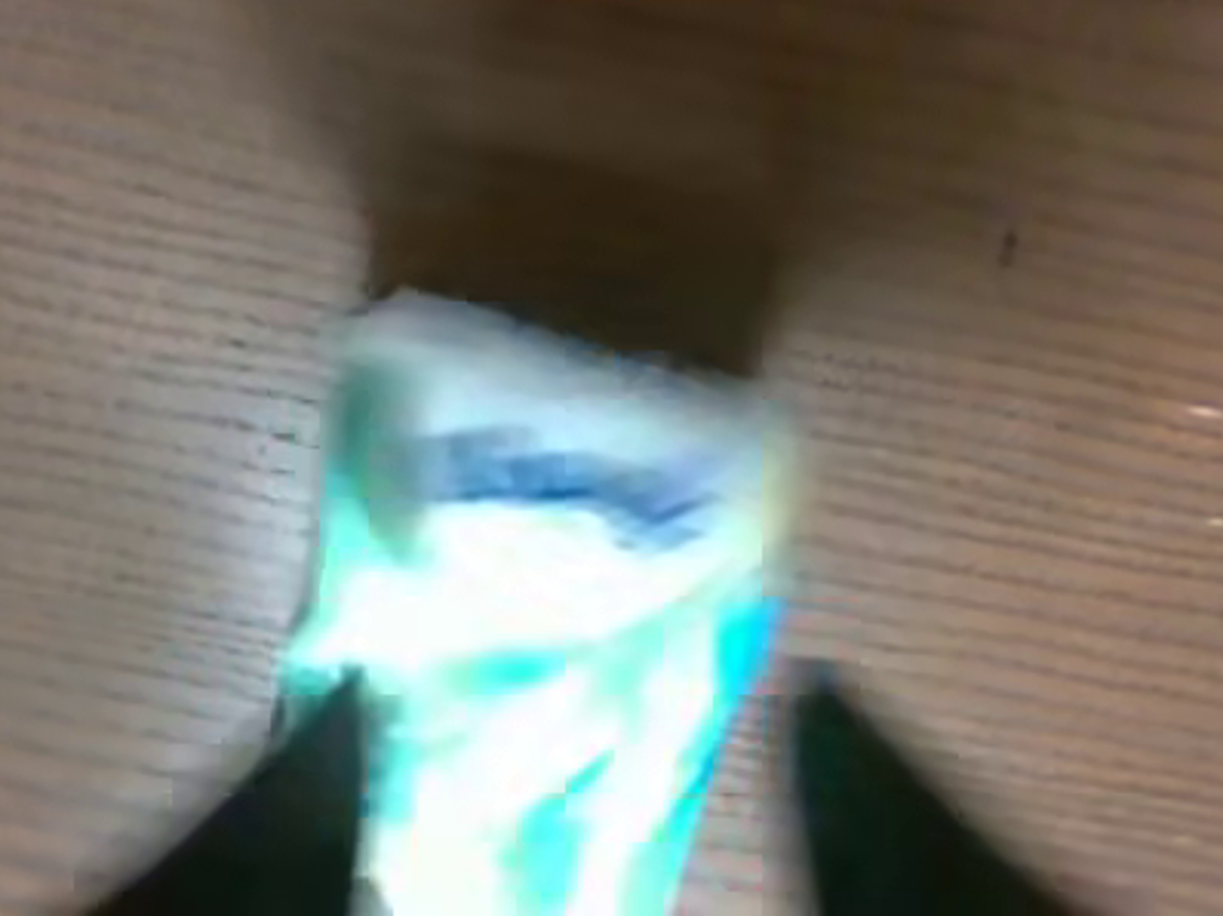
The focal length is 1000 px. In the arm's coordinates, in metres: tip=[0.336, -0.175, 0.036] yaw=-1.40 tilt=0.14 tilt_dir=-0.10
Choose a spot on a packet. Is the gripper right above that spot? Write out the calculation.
Packet: at (551, 613)
Where the gripper would land: (560, 628)
Gap right in the picture ≈ -0.001 m
Gap up in the picture ≈ 0.002 m
Picture right, in the arm's axes = (cos(yaw), sin(yaw)) = (cos(-1.40), sin(-1.40)) = (0.170, -0.985)
Picture up, in the arm's axes = (-sin(yaw), cos(yaw)) = (0.985, 0.170)
Move = gap right × picture right + gap up × picture up = -0.001 × (0.170, -0.985) + 0.002 × (0.985, 0.170) = (0.002, 0.001) m
Target = tip + move = (0.336, -0.175) + (0.002, 0.001) = (0.338, -0.174) m
Length of the move = √(0.002² + 0.001²) = 0.002 m
Lined up (within 0.02 m)? 0.002 < 0.02, so yes
